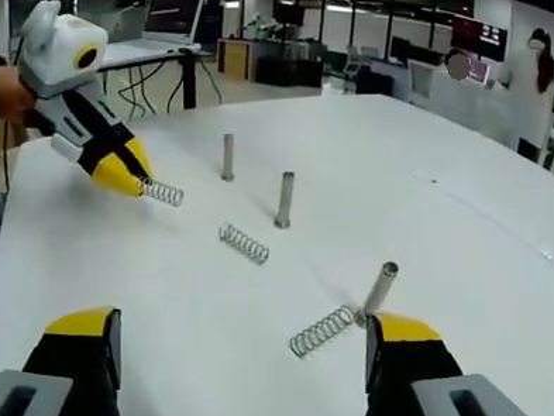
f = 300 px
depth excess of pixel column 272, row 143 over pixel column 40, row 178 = 18 cm
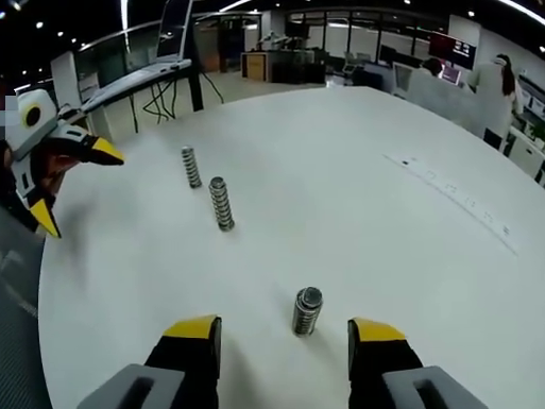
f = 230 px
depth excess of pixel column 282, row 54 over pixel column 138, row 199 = 385 cm
